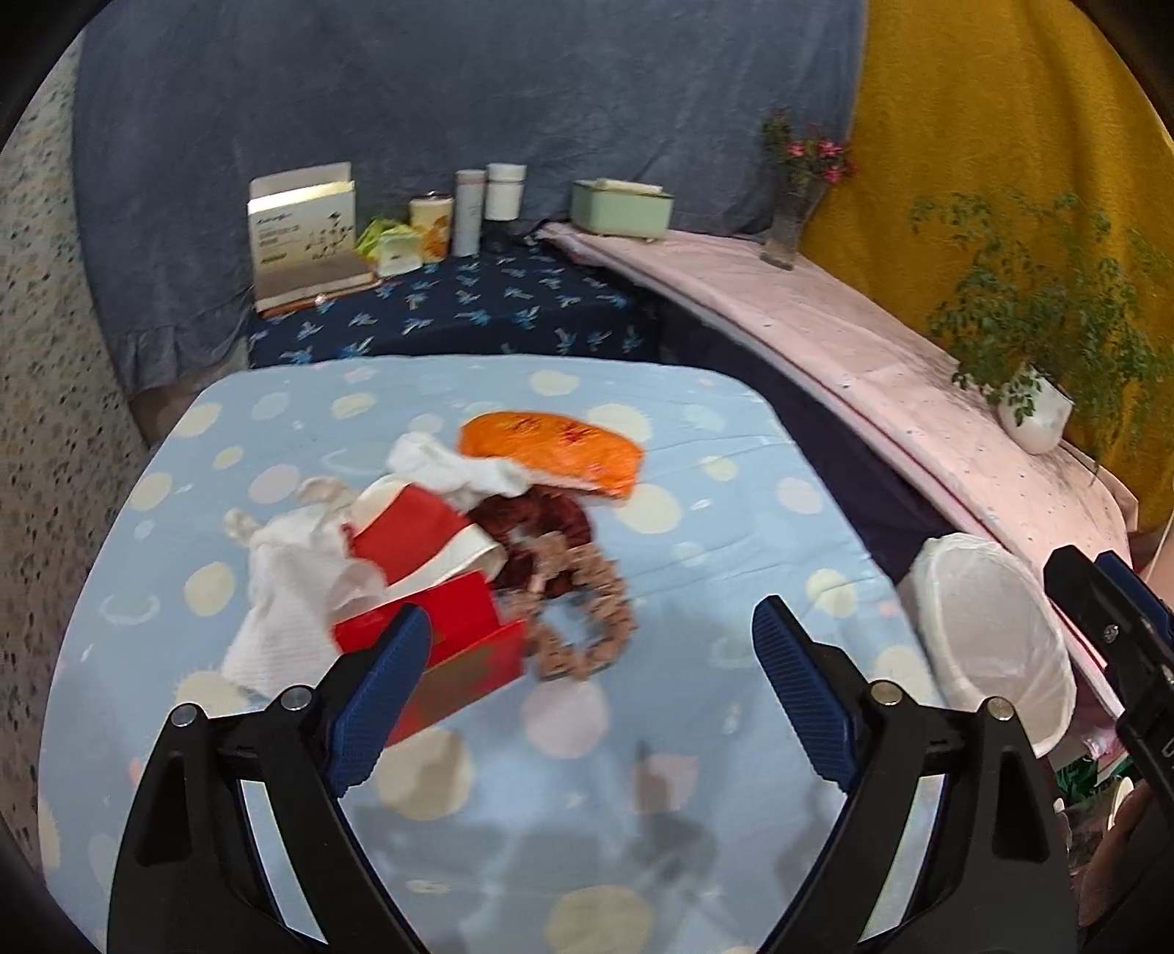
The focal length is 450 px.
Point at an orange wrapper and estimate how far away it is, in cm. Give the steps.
Pixel: (551, 452)
Endpoints: (460, 431), (641, 467)
Size in pixels = √((641 − 460)² + (467 − 431)²) = 185 px
Real size ≈ 14.4 cm
Depth = focal length × real size / size in pixels = 450 × 14.4 / 185 = 35.0 cm
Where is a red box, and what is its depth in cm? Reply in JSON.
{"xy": [456, 646], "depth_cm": 19.9}
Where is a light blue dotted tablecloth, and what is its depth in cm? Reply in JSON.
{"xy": [698, 792], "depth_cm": 18.7}
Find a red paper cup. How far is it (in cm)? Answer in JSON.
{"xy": [412, 535], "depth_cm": 24.1}
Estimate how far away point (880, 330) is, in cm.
77.7
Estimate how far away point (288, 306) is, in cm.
57.1
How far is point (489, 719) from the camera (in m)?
0.207
